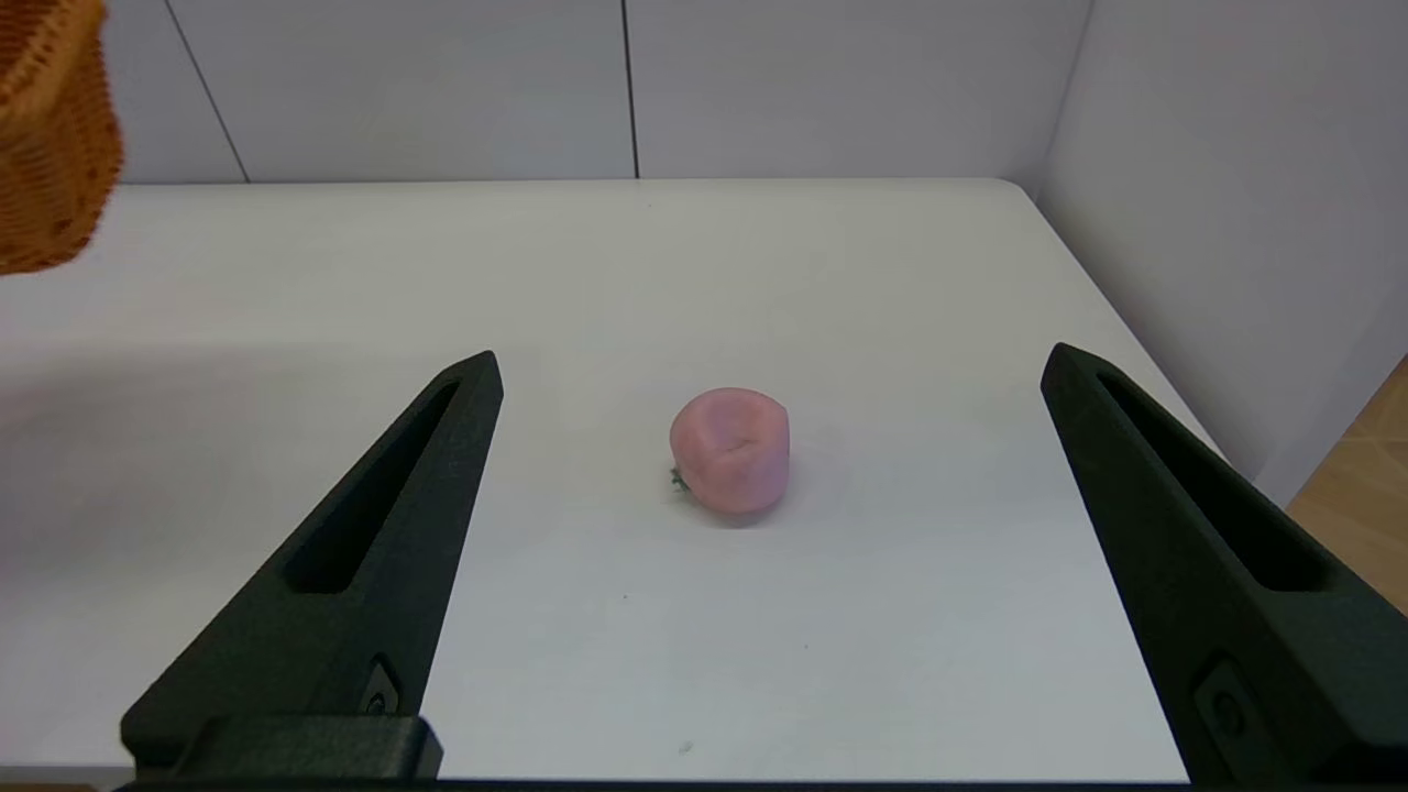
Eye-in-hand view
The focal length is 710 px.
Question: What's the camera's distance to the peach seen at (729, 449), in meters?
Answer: It's roughly 0.345 m from the lens.

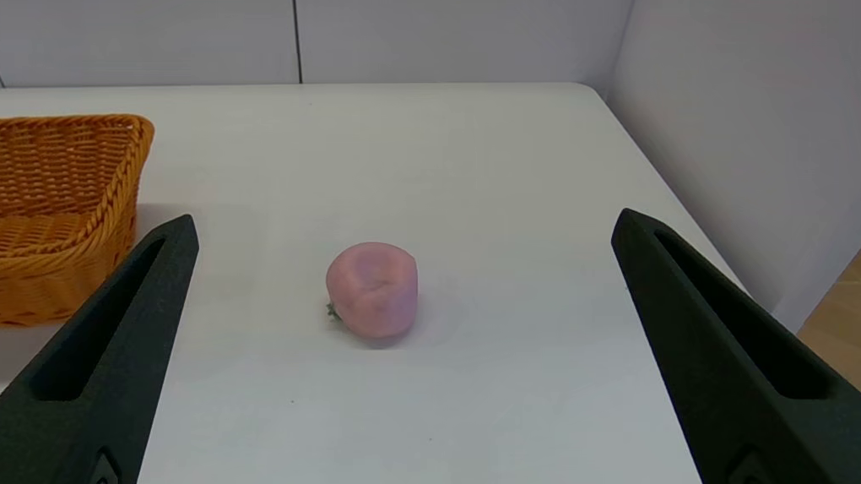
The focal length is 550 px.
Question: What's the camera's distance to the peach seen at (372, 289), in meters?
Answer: It's roughly 0.344 m from the lens.

